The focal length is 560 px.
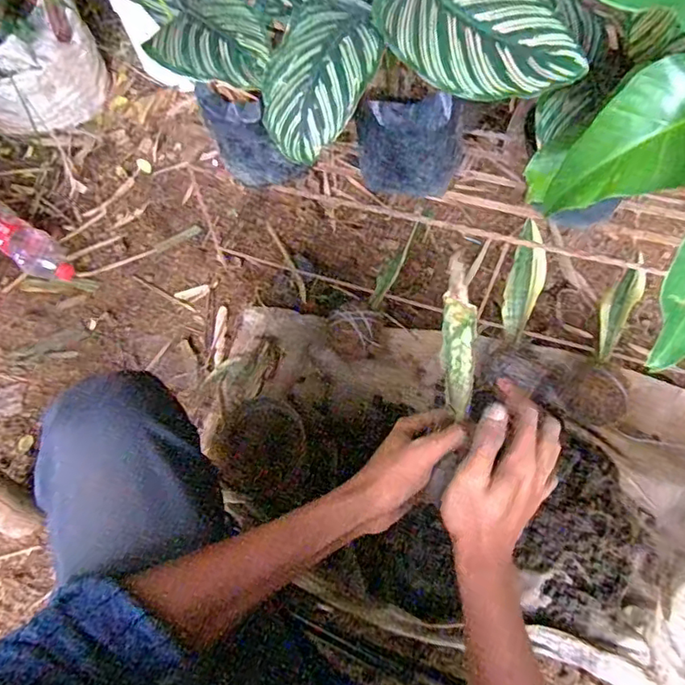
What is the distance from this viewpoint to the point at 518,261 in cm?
96.1

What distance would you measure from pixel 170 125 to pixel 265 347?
686 millimetres

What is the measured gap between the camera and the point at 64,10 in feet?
4.07

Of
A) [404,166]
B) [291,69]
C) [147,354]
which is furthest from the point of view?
[147,354]

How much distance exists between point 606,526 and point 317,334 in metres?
0.55

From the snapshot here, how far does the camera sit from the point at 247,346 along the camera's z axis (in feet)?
3.39

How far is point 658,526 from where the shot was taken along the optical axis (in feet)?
2.74

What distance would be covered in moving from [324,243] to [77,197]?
0.59 metres

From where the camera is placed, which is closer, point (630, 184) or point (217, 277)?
point (630, 184)

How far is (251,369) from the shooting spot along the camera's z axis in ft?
3.30

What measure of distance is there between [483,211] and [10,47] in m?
1.08

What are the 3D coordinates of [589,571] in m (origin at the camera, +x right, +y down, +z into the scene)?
(0.353, 0.328, 0.801)

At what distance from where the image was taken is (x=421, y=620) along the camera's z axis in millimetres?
769

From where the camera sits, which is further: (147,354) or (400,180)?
(147,354)

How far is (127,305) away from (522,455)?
896 mm

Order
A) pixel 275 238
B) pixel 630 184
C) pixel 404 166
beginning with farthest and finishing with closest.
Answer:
pixel 275 238 → pixel 404 166 → pixel 630 184

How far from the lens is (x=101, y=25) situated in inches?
58.62

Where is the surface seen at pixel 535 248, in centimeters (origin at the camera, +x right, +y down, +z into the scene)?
(32.2, -15.7, 93.4)

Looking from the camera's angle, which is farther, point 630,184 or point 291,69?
point 291,69

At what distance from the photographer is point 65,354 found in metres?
1.07

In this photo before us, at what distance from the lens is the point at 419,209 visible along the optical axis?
1196 mm

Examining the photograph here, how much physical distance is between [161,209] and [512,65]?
92.2 centimetres

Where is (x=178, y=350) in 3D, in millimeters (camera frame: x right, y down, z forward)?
(-306, 16, 1044)
